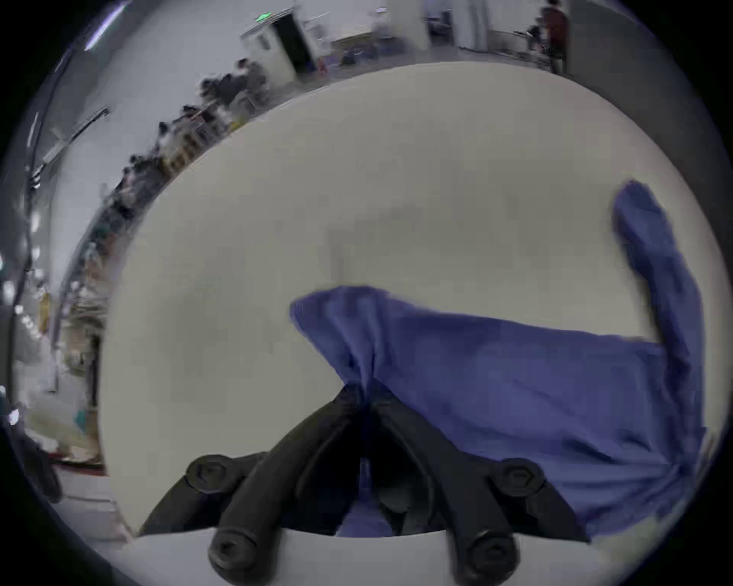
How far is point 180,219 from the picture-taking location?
49.1 centimetres
